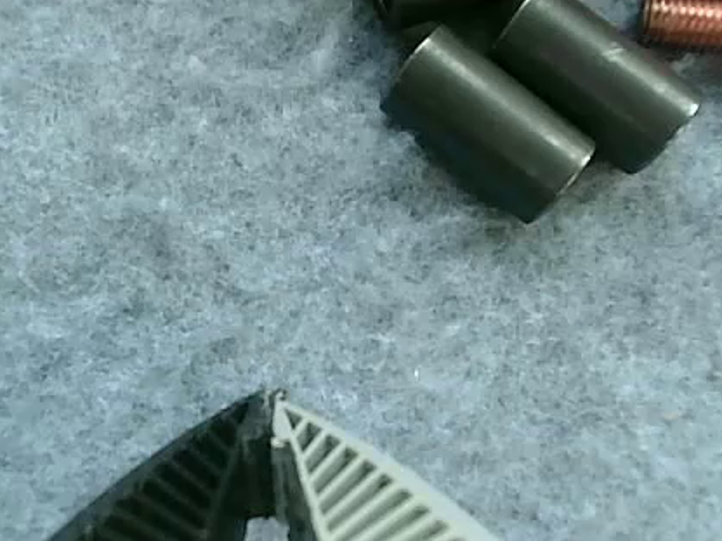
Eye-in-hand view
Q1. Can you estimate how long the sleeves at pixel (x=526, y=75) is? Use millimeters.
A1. Around 34mm long.

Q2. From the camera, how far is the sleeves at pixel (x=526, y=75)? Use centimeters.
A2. I'd estimate 13.4cm.

